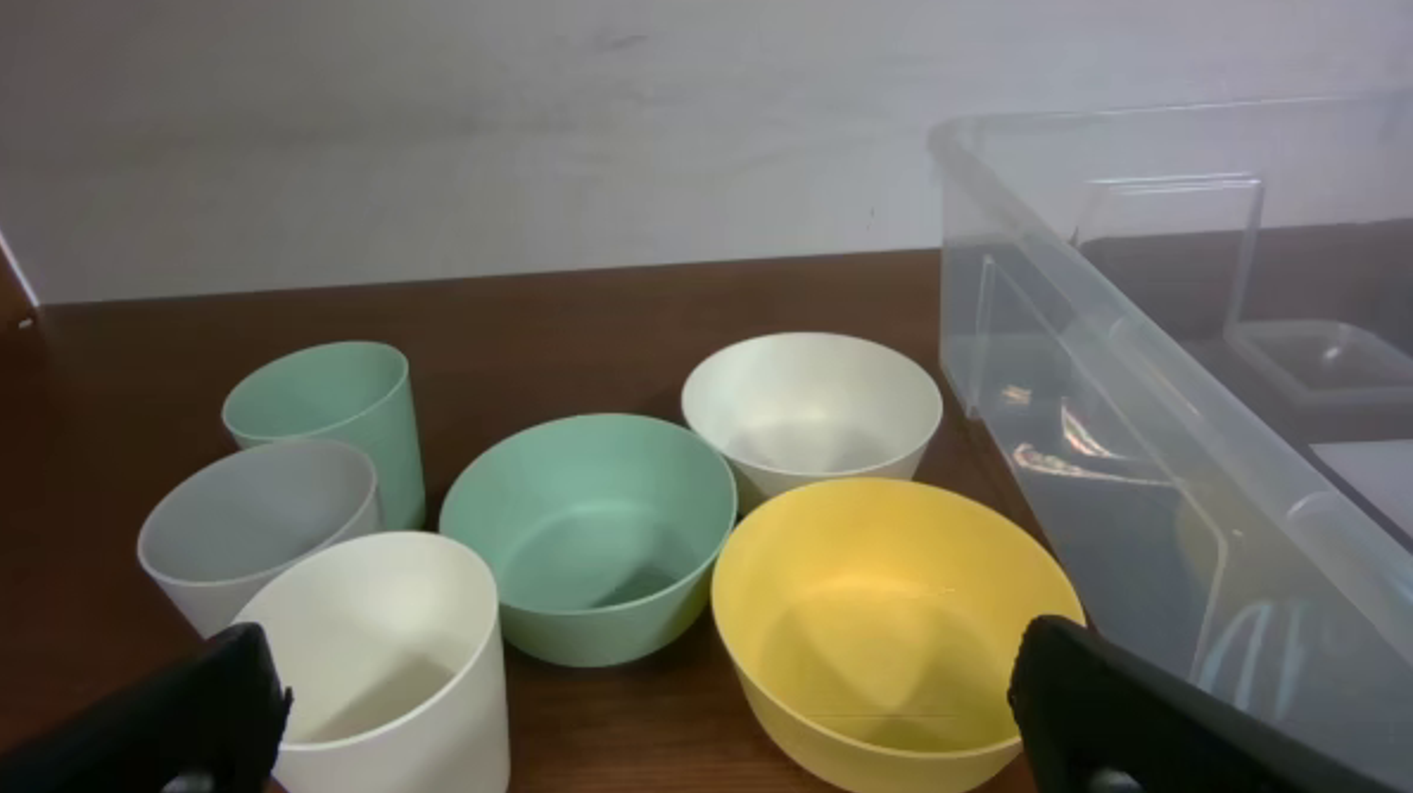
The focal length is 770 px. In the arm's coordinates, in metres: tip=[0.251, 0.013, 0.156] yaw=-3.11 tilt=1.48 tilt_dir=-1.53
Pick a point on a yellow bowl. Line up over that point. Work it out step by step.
Yellow bowl: at (882, 587)
Going straight down, the gripper lands: below the image
Offset right in the image ≈ 0.081 m
Offset up in the image ≈ 0.163 m
Image right, in the arm's axes = (cos(yaw), sin(yaw)) = (cos(-3.11), sin(-3.11)) = (-1.000, -0.032)
Image up, in the arm's axes = (-sin(yaw), cos(yaw)) = (0.032, -1.000)
Move = offset right * image right + offset up * image up = 0.081 * (-1.000, -0.032) + 0.163 * (0.032, -1.000) = (-0.076, -0.166) m
Goal = tip + move = (0.251, 0.013) + (-0.076, -0.166) = (0.175, -0.153) m
Distance to move = sqrt((-0.076)^2 + (-0.166)^2) = 0.183 m
Already lined up (within 0.02 m)? 0.183 >= 0.02, so no
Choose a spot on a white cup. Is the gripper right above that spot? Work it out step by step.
White cup: at (281, 502)
Going straight down, the gripper lands: below the image
Offset right in the image ≈ -0.154 m
Offset up in the image ≈ 0.167 m
Image right, in the arm's axes = (cos(yaw), sin(yaw)) = (cos(-3.11), sin(-3.11)) = (-1.000, -0.032)
Image up, in the arm's axes = (-sin(yaw), cos(yaw)) = (0.032, -1.000)
Move = offset right * image right + offset up * image up = -0.154 * (-1.000, -0.032) + 0.167 * (0.032, -1.000) = (0.159, -0.162) m
Goal = tip + move = (0.251, 0.013) + (0.159, -0.162) = (0.410, -0.149) m
Distance to move = sqrt(0.159^2 + (-0.162)^2) = 0.227 m
Lined up (within 0.02 m)? 0.227 >= 0.02, so no
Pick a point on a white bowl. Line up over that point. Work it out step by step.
White bowl: at (813, 407)
Going straight down, the gripper lands: below the image
Offset right in the image ≈ 0.073 m
Offset up in the image ≈ 0.287 m
Image right, in the arm's axes = (cos(yaw), sin(yaw)) = (cos(-3.11), sin(-3.11)) = (-1.000, -0.032)
Image up, in the arm's axes = (-sin(yaw), cos(yaw)) = (0.032, -1.000)
Move = offset right * image right + offset up * image up = 0.073 * (-1.000, -0.032) + 0.287 * (0.032, -1.000) = (-0.064, -0.289) m
Goal = tip + move = (0.251, 0.013) + (-0.064, -0.289) = (0.187, -0.276) m
Distance to move = sqrt((-0.064)^2 + (-0.289)^2) = 0.296 m
Already lined up (within 0.02 m)? 0.296 >= 0.02, so no
